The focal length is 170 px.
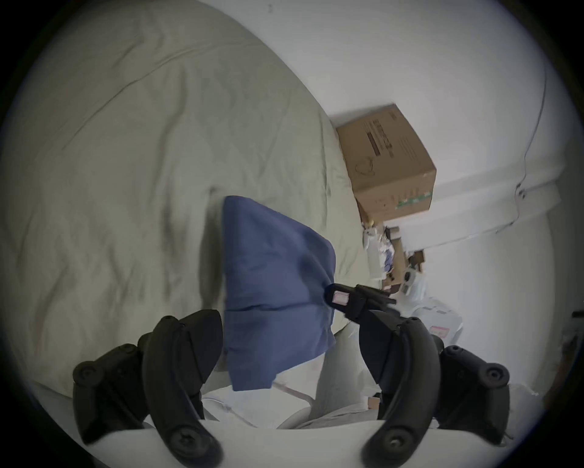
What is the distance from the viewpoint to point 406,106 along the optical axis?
2.690 ft

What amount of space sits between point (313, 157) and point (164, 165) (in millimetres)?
440

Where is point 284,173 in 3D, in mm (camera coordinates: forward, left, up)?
(330, 16, 122)

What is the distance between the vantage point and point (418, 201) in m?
0.926

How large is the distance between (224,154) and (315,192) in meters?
0.272

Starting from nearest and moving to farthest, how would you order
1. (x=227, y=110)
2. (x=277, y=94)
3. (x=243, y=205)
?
(x=243, y=205) → (x=227, y=110) → (x=277, y=94)

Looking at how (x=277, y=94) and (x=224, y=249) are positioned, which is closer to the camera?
(x=224, y=249)

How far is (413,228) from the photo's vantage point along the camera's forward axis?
2556 millimetres

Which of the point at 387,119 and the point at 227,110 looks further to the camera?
the point at 387,119

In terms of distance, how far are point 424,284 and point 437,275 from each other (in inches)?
132.70

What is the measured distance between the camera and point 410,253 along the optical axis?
2538mm

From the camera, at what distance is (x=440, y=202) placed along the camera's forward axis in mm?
1861

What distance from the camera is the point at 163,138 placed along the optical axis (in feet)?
0.451

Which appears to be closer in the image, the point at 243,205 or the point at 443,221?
the point at 243,205

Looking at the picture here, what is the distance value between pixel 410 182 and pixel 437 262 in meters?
2.775

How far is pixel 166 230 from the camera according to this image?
0.440 feet

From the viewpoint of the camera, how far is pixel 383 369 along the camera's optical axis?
0.200 feet

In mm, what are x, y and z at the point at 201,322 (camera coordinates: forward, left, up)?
(73, 46, -44)

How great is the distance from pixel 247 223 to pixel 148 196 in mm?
110

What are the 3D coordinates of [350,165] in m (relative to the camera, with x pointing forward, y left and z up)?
(0.954, -0.350, 0.416)

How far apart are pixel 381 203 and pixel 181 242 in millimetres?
1086

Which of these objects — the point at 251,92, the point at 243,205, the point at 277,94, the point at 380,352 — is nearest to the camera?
the point at 380,352

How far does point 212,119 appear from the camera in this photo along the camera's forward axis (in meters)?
0.200
